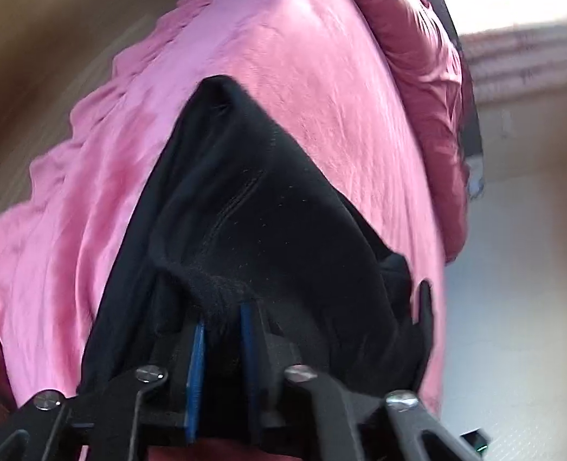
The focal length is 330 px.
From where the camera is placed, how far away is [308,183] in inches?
8.95

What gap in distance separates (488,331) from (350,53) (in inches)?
88.84

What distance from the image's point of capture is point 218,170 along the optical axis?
7.15 inches

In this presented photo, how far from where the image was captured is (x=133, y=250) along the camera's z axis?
0.149 m

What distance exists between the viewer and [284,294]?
196 mm

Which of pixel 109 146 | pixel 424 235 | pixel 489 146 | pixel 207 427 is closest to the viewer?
pixel 207 427

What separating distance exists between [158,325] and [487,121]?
8.823 ft

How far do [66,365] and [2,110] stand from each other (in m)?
0.573

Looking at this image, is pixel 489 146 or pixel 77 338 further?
pixel 489 146

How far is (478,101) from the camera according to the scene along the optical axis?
189.0 centimetres

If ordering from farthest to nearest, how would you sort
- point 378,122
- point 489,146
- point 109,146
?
point 489,146, point 378,122, point 109,146

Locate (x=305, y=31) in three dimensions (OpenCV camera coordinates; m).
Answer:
(0.042, -0.275, 0.406)

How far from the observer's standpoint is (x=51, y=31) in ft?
1.639

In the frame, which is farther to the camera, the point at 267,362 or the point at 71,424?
the point at 267,362

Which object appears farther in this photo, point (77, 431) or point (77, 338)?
point (77, 338)

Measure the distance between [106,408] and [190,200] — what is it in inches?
4.88

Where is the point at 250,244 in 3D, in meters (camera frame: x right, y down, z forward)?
(-0.019, 0.008, 0.187)

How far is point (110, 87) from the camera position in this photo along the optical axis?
1.273 feet

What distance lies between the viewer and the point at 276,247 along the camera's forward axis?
0.654ft

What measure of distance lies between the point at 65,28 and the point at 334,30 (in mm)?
587

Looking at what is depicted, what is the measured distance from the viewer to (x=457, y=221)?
1629 millimetres

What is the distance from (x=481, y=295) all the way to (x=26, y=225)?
8.721 feet

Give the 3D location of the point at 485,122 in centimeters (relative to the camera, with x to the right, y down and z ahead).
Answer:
(156.9, -77.3, 210.3)
